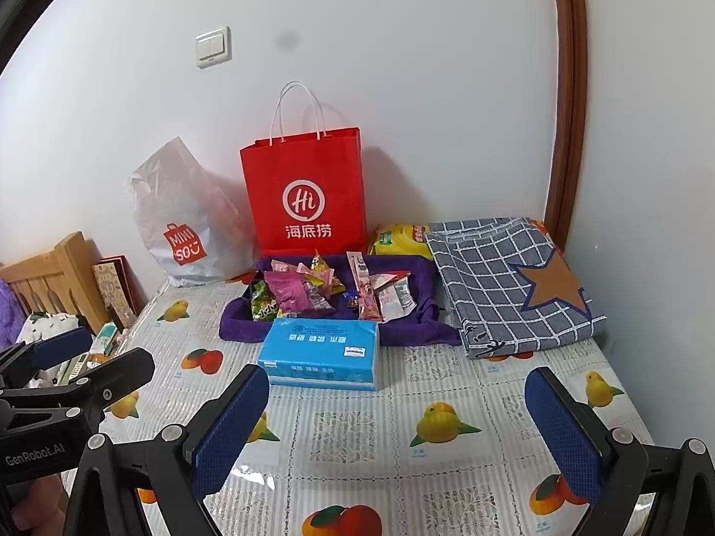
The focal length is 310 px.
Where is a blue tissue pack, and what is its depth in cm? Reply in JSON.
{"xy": [333, 354], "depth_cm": 37.2}
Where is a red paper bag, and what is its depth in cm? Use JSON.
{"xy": [303, 181], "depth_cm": 53.4}
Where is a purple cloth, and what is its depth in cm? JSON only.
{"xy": [420, 329], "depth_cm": 44.6}
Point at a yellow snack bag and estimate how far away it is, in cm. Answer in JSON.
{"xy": [392, 238], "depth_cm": 64.6}
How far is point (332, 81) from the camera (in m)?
0.536
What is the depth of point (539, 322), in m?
0.464
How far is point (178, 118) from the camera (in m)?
0.521
